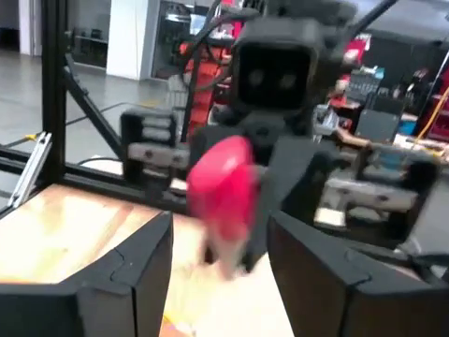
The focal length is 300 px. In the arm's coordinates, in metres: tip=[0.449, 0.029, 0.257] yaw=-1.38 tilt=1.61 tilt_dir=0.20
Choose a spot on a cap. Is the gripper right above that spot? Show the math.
Cap: pixel (223, 191)
Spot straight below the gripper: below the image
Offset right in the image ≈ -0.003 m
Offset up in the image ≈ -0.018 m, ignoring height (the point only appears above the landing spot because of the viewpoint)
Image right, in the arm's axes = (cos(yaw), sin(yaw)) = (cos(-1.38), sin(-1.38)) = (0.190, -0.982)
Image up, in the arm's axes = (-sin(yaw), cos(yaw)) = (0.982, 0.190)
Move = offset right × image right + offset up × image up = -0.003 × (0.190, -0.982) + (-0.018) × (0.982, 0.190) = (-0.018, 0.000) m
Goal = tip + move = (0.449, 0.029) + (-0.018, 0.000) = (0.431, 0.029) m
Distance to move = √((-0.018)² + 0.000²) = 0.018 m
Lined up (within 0.02 m)? 0.018 < 0.02, so yes
